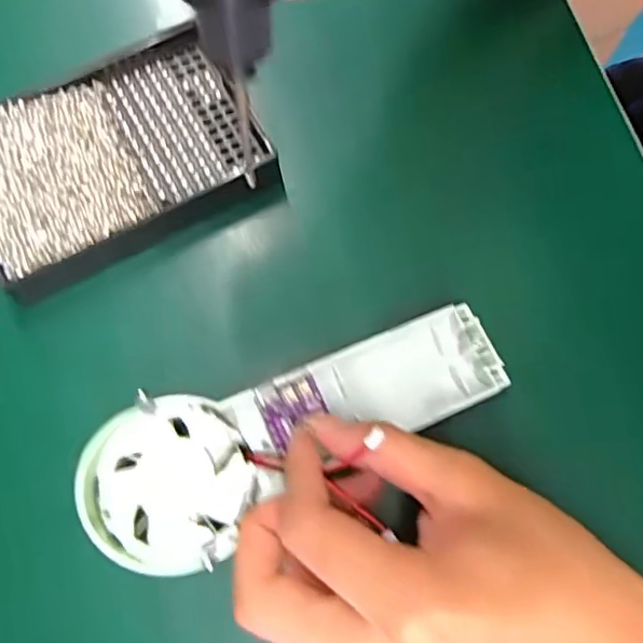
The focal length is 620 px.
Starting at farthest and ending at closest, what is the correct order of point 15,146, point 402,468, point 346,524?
point 15,146
point 402,468
point 346,524

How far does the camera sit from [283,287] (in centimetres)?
37.4

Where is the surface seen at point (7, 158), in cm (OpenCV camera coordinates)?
(-14.4, -7.5, 28.3)

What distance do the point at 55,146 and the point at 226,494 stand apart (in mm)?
181

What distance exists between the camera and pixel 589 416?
12.39 inches

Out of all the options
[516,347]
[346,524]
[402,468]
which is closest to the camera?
[346,524]

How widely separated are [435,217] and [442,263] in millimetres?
28

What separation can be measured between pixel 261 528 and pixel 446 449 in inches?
2.84

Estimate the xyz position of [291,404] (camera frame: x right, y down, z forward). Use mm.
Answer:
(-12, 33, 249)

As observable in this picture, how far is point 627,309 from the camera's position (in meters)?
0.33

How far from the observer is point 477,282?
0.36 metres

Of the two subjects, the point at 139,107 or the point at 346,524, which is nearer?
the point at 346,524

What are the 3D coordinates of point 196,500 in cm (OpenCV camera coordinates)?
(-4.6, 6.5, 22.6)

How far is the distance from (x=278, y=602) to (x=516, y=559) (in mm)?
77

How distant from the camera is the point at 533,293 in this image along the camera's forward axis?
1.141 feet

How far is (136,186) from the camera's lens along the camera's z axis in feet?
0.95

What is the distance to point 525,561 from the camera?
0.19m

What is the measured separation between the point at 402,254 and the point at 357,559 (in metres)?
0.22

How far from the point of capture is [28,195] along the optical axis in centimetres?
27.9

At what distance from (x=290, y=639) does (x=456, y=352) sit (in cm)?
14.0

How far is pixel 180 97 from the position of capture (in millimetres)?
307

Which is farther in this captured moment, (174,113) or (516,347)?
(516,347)

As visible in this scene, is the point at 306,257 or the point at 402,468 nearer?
the point at 402,468
